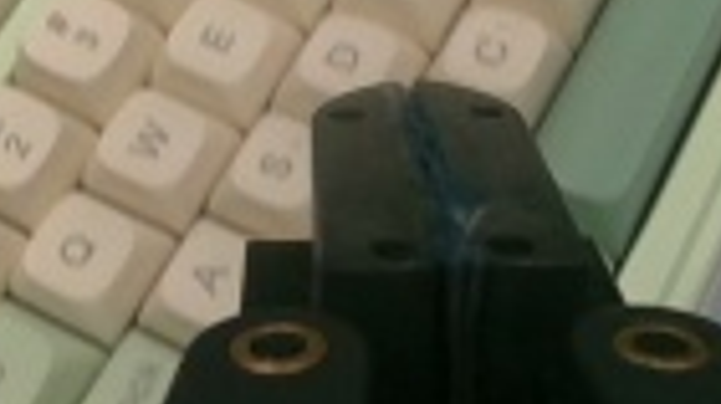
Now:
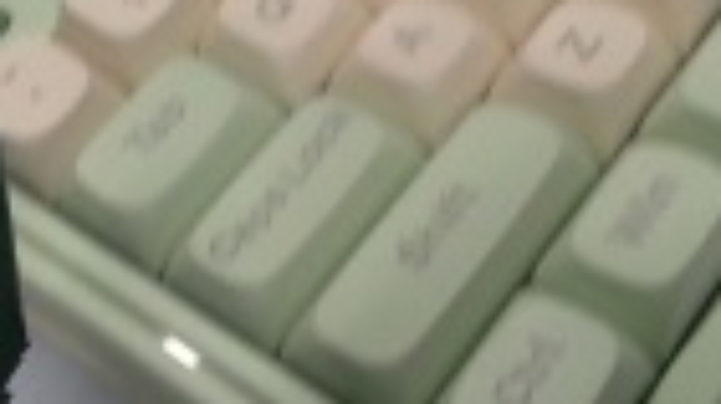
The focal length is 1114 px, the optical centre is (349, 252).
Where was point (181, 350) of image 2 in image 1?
out of view
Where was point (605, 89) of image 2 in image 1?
hidden
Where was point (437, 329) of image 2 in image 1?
out of view
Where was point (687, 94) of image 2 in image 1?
hidden
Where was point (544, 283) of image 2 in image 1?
out of view
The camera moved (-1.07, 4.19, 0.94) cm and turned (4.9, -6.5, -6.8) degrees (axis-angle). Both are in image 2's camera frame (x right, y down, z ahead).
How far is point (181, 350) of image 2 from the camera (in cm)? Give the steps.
In image 1: out of view, so can't triangulate
Estimated depth ~ 13.2 cm
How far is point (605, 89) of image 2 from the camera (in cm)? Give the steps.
In image 1: hidden, so can't triangulate
Estimated depth ~ 13.1 cm
